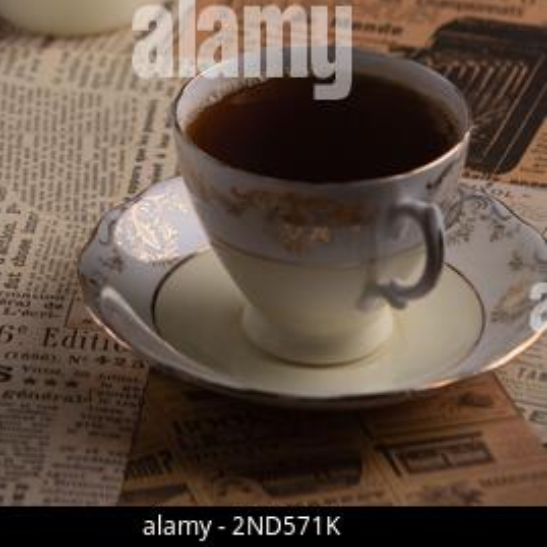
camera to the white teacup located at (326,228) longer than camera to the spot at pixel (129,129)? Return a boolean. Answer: false
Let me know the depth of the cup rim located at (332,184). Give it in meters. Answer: about 0.860 meters
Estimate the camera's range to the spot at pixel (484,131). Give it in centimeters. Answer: about 104.5 centimeters
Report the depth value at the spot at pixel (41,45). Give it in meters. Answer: about 1.107 meters
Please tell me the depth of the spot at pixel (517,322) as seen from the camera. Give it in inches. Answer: about 35.2 inches
